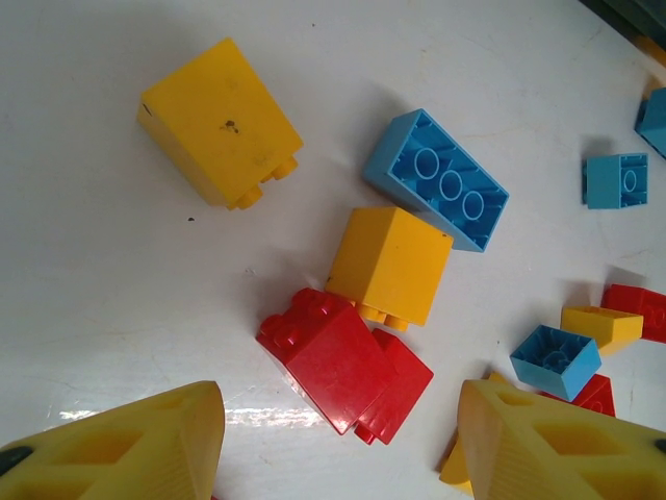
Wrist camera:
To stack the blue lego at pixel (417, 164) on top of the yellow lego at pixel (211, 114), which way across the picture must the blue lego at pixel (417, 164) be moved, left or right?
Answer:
left
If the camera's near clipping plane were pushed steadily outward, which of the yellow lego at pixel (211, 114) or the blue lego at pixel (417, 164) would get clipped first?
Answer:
the yellow lego
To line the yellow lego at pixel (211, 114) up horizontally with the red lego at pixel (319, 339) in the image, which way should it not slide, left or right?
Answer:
left
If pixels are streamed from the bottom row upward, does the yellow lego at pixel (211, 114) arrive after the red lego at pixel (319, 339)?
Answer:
yes
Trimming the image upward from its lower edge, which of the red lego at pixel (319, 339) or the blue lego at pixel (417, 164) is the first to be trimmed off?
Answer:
the red lego
